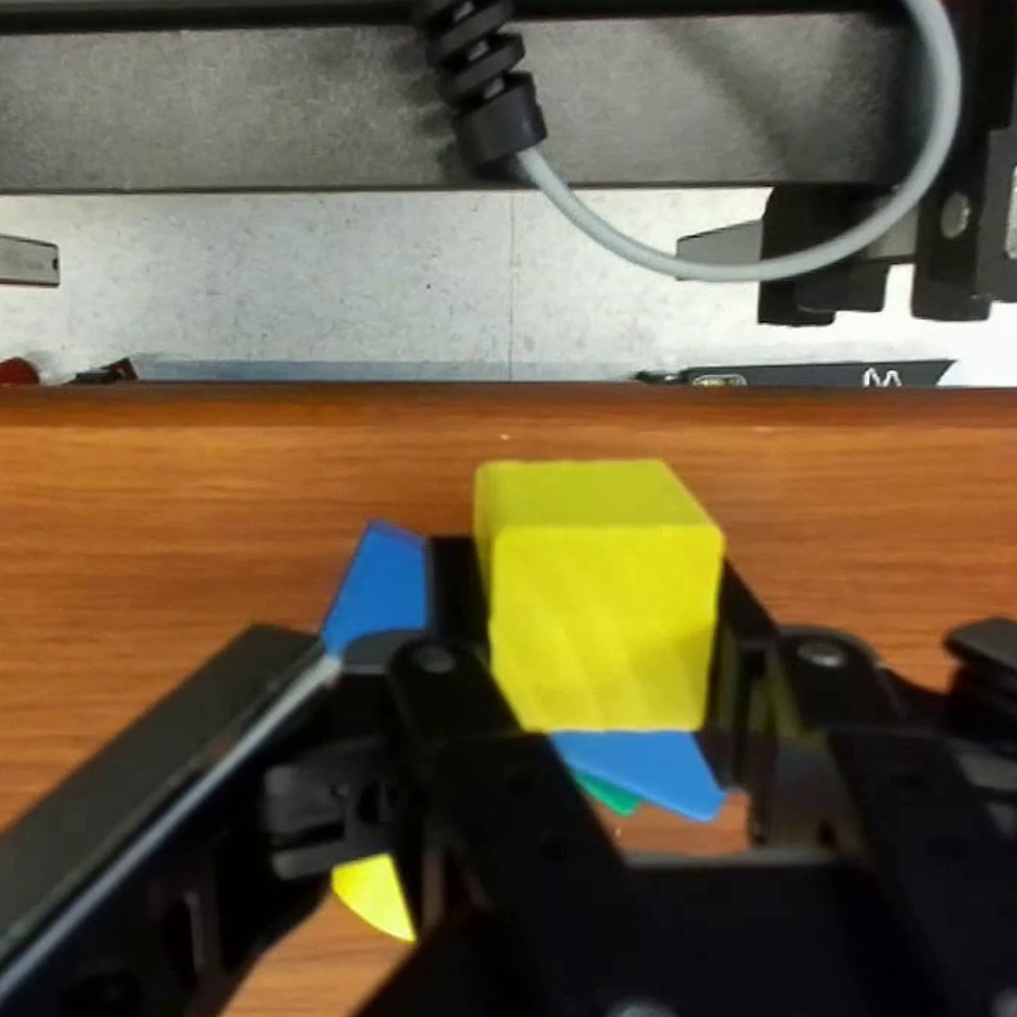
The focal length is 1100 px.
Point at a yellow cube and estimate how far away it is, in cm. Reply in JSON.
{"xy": [599, 536], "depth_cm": 14.4}
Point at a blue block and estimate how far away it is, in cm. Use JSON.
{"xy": [653, 765], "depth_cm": 21.5}
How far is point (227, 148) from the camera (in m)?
0.268
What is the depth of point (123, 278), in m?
1.032
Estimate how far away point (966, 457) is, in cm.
24.6
